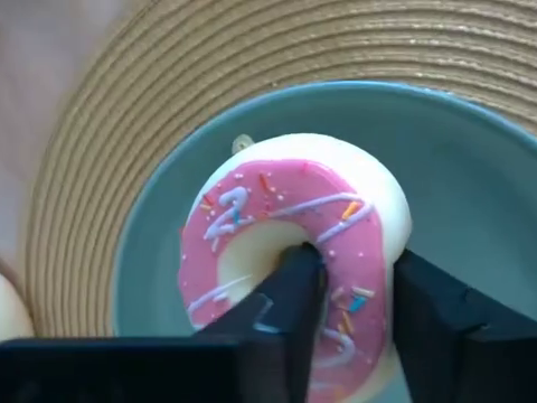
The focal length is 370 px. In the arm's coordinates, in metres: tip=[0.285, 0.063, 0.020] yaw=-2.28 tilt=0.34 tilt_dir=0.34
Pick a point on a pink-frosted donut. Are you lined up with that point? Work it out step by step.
Pink-frosted donut: pixel (300, 189)
Going straight down, the gripper lands at: (358, 261)
Error right in the picture ≈ -0.012 m
Error up in the picture ≈ 0.024 m
Picture right, in the arm's axes = (cos(yaw), sin(yaw)) = (cos(-2.28), sin(-2.28)) = (-0.651, -0.759)
Picture up, in the arm's axes = (-sin(yaw), cos(yaw)) = (0.759, -0.651)
Move = error right × picture right + error up × picture up = -0.012 × (-0.651, -0.759) + 0.024 × (0.759, -0.651) = (0.026, -0.007) m
New position = tip + move = (0.285, 0.063) + (0.026, -0.007) = (0.311, 0.056) m
Length of the move = √(0.026² + (-0.007)²) = 0.027 m
Lined up (within 0.02 m)? 0.027 ≥ 0.02, so no
